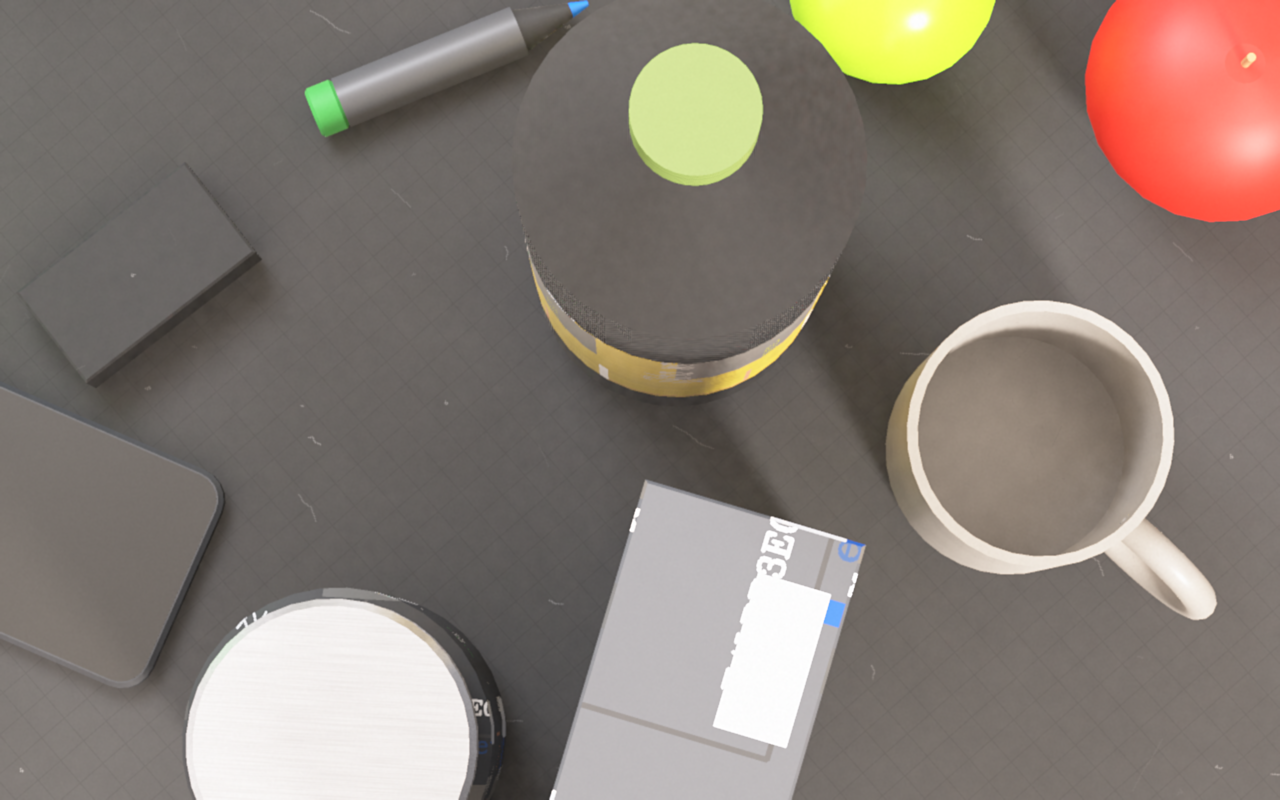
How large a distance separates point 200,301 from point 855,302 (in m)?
0.205

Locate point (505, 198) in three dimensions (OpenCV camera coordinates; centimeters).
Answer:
(-4.2, -6.3, 108.7)

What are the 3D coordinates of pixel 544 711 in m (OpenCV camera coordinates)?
(-0.030, 0.097, 1.075)

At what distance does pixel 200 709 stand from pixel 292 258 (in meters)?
0.197

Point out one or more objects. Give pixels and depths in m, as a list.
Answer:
- mug [1041, 450]: 1.077 m

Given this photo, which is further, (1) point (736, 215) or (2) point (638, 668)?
(2) point (638, 668)

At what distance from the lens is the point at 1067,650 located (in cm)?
107.7

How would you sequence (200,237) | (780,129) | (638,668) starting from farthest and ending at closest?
1. (200,237)
2. (638,668)
3. (780,129)

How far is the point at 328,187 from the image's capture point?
1087mm

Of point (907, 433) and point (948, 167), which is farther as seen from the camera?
point (948, 167)

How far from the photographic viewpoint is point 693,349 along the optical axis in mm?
884

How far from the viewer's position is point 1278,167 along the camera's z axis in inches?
40.29

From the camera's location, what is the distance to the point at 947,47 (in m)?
1.046

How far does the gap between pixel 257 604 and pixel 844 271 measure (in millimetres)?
211

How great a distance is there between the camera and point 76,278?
106.3 centimetres

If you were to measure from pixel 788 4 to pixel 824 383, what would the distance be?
4.75 inches

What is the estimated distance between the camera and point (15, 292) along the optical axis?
1084 mm

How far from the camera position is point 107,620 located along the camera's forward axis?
1068 mm
